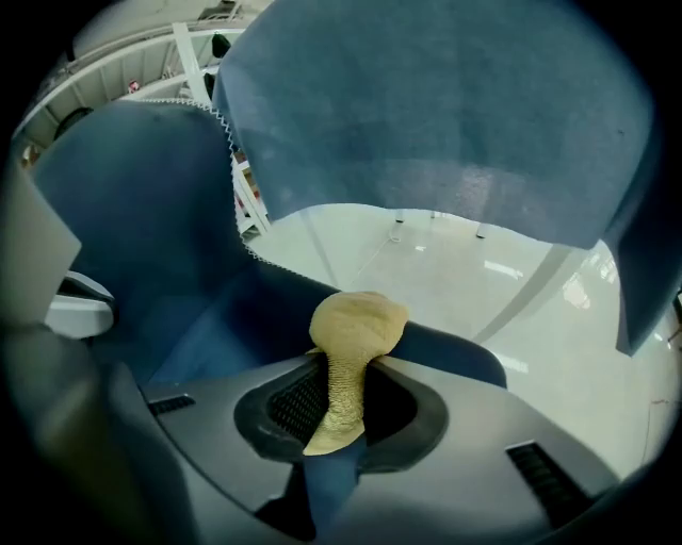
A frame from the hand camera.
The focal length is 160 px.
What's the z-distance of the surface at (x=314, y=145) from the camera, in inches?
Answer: around 7.2 inches
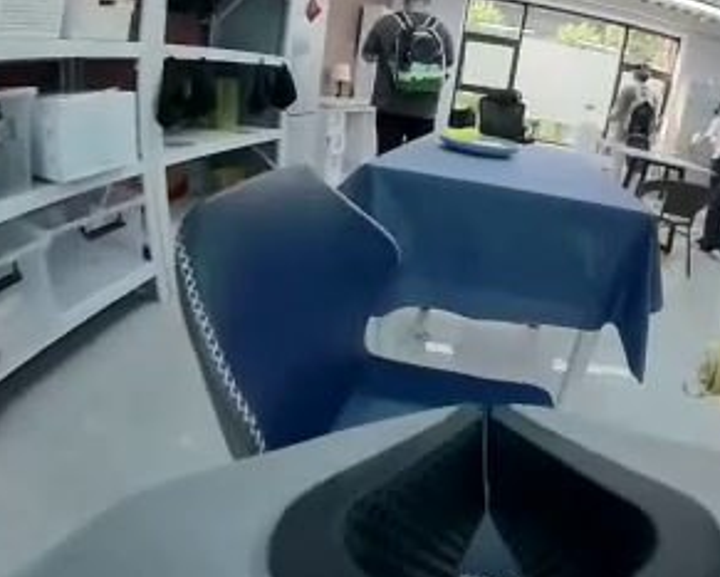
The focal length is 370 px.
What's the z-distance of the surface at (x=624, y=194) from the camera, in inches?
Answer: around 26.7 inches
